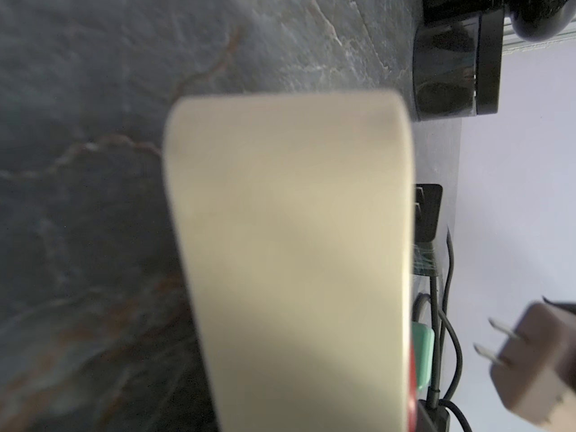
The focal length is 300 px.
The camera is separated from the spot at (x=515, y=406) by 4.2 inches.
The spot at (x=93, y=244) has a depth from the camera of 2.2 inches.
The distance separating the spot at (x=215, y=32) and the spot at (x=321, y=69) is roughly 2.0 inches.
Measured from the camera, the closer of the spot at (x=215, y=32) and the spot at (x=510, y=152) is the spot at (x=215, y=32).
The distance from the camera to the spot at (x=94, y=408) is 2.2 inches.
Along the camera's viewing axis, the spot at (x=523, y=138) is 20.3 inches out.
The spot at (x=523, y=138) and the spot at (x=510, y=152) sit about 1.2 inches from each other.
